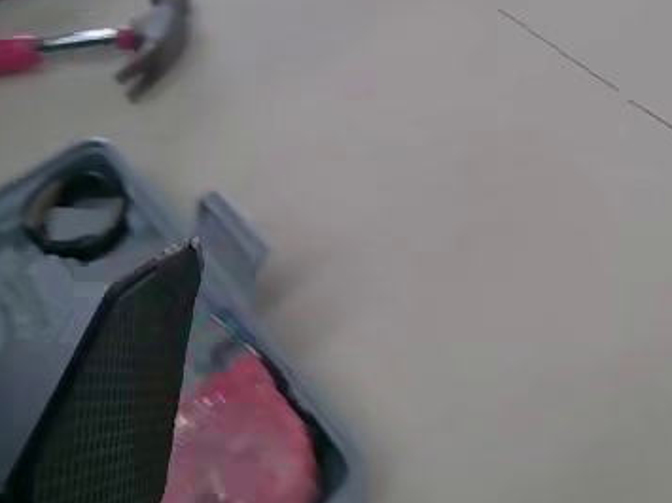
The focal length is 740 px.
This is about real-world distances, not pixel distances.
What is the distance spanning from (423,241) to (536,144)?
6.7cm

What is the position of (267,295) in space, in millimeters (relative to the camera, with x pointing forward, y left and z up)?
(288, 26, -17)

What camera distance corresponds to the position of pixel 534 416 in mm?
243

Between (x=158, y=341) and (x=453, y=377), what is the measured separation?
0.18m

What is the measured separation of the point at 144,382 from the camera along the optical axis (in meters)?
0.09

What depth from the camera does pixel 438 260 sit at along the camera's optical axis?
0.28 metres

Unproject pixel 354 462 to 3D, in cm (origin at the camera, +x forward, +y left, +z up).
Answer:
(23.2, -0.6, -6.4)

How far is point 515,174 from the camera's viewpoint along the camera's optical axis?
0.30 metres

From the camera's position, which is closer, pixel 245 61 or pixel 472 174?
pixel 472 174

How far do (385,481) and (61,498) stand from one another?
0.19 meters

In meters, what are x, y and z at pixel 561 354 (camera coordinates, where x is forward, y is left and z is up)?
(0.253, -0.077, -0.035)

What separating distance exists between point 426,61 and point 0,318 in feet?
0.70

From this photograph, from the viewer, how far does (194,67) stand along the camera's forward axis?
375mm

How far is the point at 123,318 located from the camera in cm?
7.9

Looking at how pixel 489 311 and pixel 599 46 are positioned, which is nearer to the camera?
pixel 489 311

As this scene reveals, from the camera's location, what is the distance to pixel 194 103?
360 mm

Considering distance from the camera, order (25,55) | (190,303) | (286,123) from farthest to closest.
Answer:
(25,55)
(286,123)
(190,303)

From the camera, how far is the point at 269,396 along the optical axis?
24.5 cm

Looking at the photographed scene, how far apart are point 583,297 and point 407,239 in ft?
0.23

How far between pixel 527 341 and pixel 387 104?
13.3 cm

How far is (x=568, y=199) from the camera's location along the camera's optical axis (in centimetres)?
28.9

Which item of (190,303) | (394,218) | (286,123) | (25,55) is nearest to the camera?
(190,303)

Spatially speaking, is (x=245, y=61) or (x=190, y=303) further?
(x=245, y=61)
